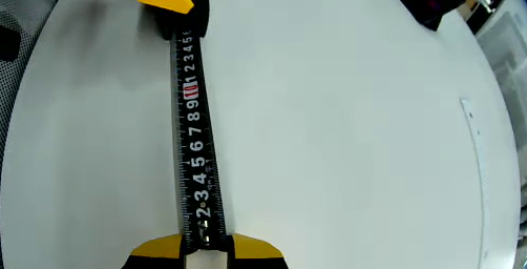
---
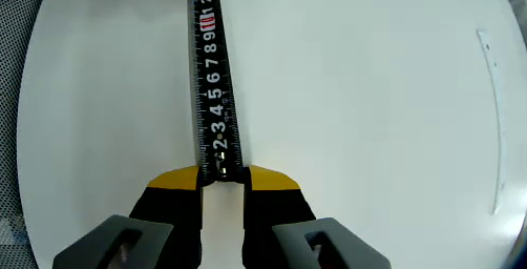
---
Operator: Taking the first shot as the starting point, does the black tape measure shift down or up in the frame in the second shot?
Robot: Up
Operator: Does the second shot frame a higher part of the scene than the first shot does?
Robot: No
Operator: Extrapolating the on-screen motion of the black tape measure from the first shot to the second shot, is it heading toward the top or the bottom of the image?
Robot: The top
